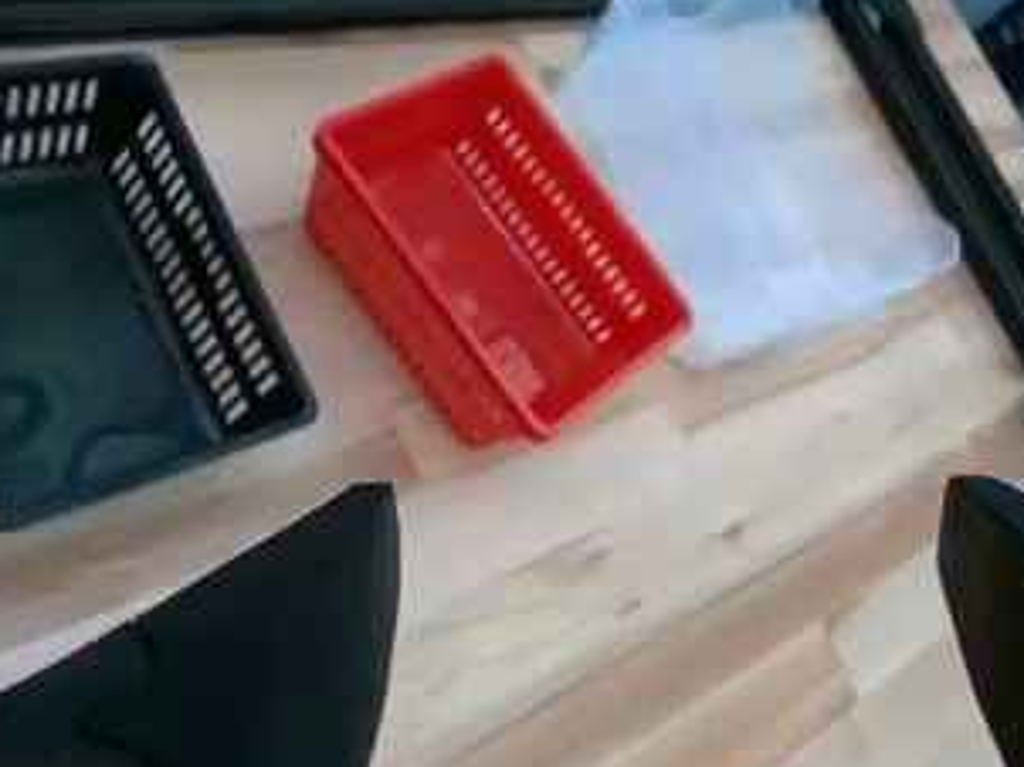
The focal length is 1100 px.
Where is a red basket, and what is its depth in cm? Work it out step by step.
Pixel: (473, 232)
Edge pixels: (379, 322), (589, 167)
Size in pixels = sqrt((589 - 379)^2 + (322 - 167)^2) = 261 px
Actual size ≈ 12.1 cm
Depth = focal length * actual size / size in pixels = 1100 * 12.1 / 261 = 51.0 cm
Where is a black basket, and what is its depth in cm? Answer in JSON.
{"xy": [103, 351], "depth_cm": 40.9}
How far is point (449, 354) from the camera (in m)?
0.44
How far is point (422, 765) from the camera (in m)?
0.41
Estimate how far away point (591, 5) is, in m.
0.65
